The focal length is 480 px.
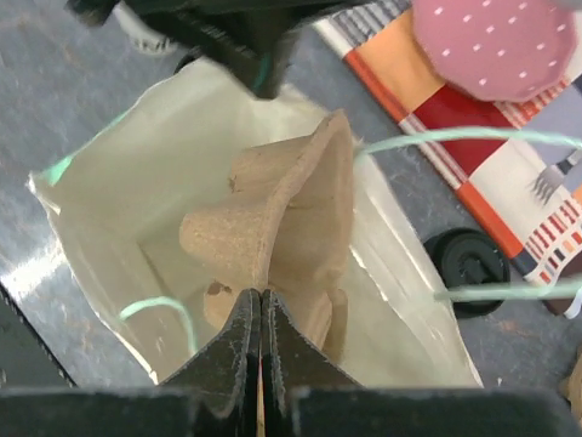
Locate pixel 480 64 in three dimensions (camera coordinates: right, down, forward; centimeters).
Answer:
(21.1, -17.1, 54.1)

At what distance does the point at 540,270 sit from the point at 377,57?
0.935 ft

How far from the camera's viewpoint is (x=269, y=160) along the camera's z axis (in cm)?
18.7

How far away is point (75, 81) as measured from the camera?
471 mm

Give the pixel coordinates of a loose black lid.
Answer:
(467, 262)

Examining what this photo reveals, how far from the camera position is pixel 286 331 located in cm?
10.5

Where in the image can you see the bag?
[126,202]

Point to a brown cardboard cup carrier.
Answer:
(289, 202)

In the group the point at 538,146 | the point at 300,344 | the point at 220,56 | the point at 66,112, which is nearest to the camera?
the point at 300,344

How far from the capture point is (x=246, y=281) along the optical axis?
15.2cm

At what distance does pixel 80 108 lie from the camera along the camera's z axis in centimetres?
46.7

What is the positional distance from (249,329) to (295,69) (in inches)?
17.58

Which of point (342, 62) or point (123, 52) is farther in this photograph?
point (342, 62)

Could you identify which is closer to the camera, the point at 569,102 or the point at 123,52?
the point at 123,52

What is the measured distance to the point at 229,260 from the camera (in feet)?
0.509

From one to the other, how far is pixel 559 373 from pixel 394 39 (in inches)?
15.75

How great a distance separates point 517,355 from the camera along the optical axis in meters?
0.499

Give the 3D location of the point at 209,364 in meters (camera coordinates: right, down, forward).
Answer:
(-0.015, 0.027, 0.087)

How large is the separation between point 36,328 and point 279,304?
1.260ft

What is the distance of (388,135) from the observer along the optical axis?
20.42 inches
